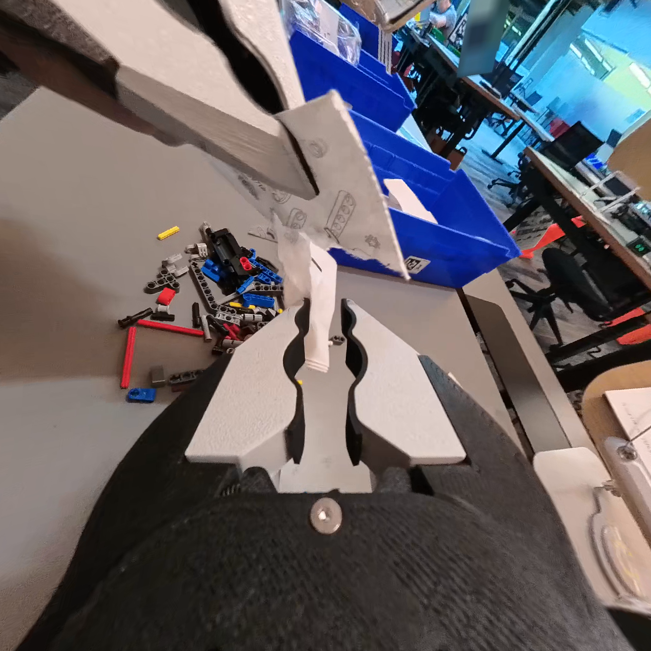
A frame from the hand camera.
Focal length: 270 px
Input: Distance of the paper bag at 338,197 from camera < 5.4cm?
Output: nope
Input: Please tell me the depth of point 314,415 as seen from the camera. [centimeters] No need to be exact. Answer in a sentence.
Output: That's 24cm.
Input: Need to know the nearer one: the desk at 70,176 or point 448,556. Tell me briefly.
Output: Point 448,556, by the look of it.
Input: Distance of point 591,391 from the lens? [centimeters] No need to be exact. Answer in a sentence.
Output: That's 28cm.
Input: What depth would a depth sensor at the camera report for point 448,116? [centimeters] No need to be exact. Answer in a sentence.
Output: That's 313cm.
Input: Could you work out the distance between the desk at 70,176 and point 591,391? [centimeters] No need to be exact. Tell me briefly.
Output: About 55cm, straight-line.
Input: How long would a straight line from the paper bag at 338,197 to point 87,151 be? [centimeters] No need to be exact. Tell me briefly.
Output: Roughly 33cm.
